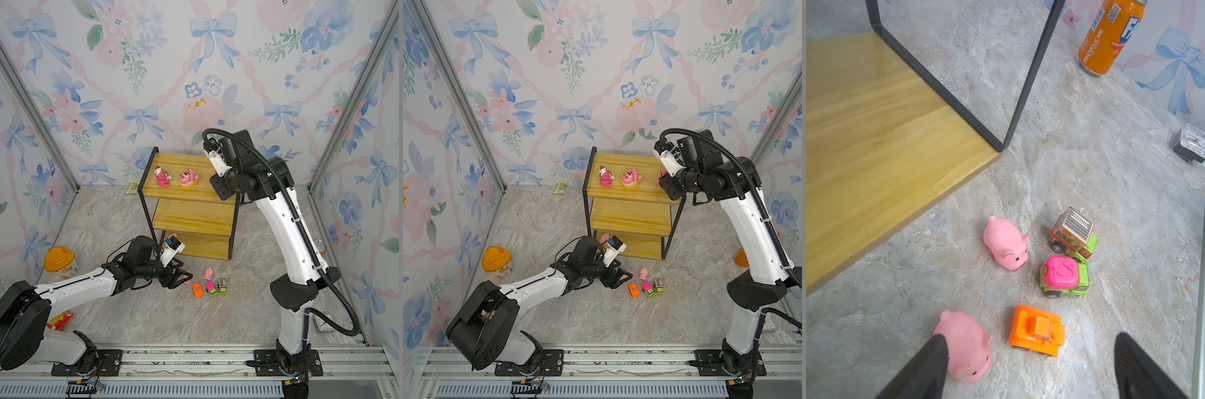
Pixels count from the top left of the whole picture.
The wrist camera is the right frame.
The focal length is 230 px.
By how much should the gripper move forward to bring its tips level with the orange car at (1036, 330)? about 0.055 m
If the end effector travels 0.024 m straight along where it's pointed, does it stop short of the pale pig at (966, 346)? yes
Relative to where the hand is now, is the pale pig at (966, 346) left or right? left
